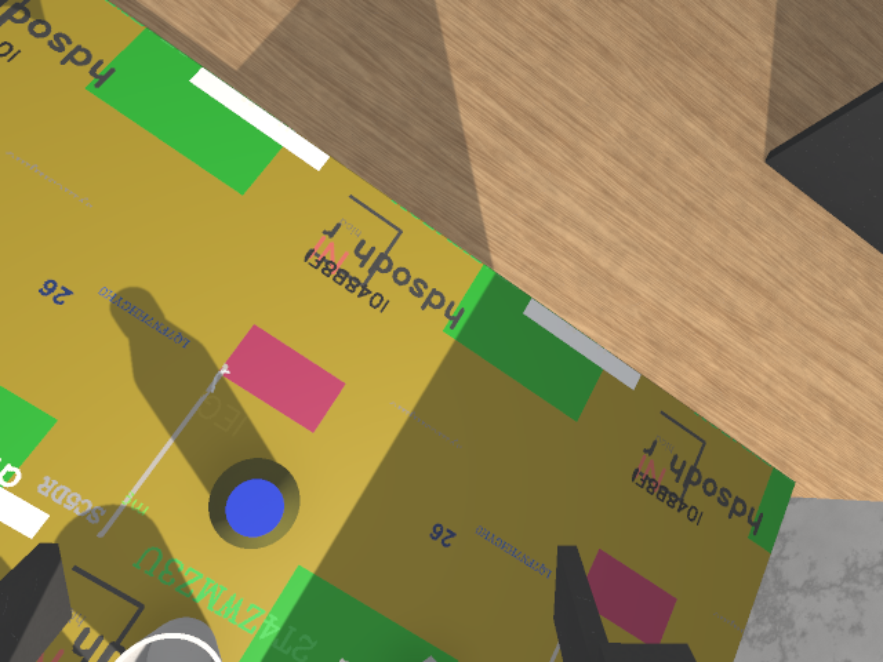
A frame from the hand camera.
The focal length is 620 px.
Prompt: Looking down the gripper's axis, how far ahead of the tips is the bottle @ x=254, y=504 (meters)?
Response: 0.179 m

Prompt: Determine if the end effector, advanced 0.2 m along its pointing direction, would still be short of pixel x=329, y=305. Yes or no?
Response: yes

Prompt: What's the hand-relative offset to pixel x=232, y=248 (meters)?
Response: left 0.154 m, up 0.012 m, forward 0.412 m

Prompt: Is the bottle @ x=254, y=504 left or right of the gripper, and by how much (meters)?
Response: left 0.073 m

